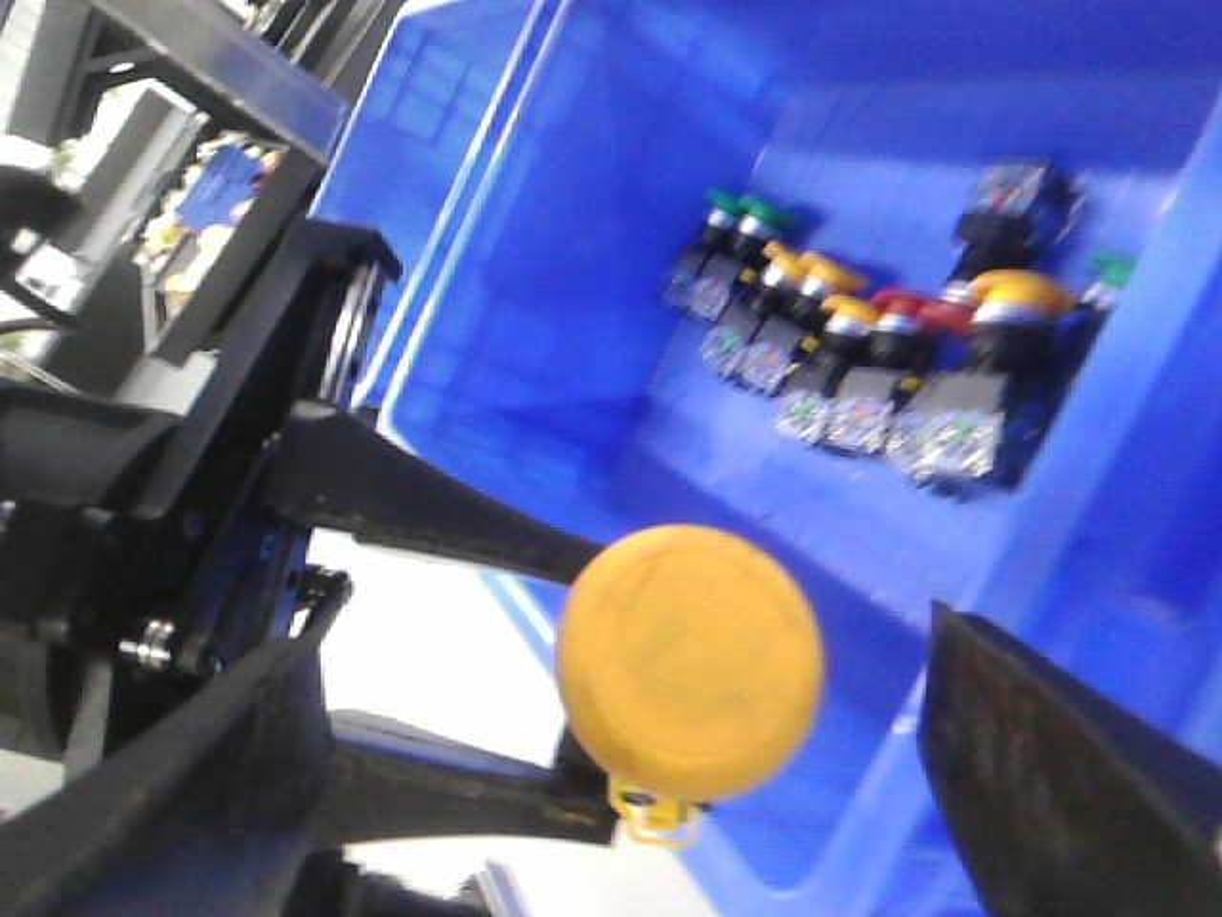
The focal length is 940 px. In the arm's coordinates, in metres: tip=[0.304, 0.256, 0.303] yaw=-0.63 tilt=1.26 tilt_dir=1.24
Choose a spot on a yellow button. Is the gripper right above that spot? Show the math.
Yellow button: at (690, 650)
Spot straight below the gripper: (629, 694)
Gap right in the picture ≈ 0.008 m
Gap up in the picture ≈ 0.004 m
Picture right, in the arm's axes = (cos(yaw), sin(yaw)) = (cos(-0.63), sin(-0.63)) = (0.808, -0.589)
Picture up, in the arm's axes = (-sin(yaw), cos(yaw)) = (0.589, 0.808)
Move = gap right × picture right + gap up × picture up = 0.008 × (0.808, -0.589) + 0.004 × (0.589, 0.808) = (0.009, -0.001) m
Target = tip + move = (0.304, 0.256) + (0.009, -0.001) = (0.313, 0.255) m
Distance to move = √(0.009² + (-0.001)²) = 0.009 m
Lined up (within 0.02 m)? 0.009 < 0.02, so yes
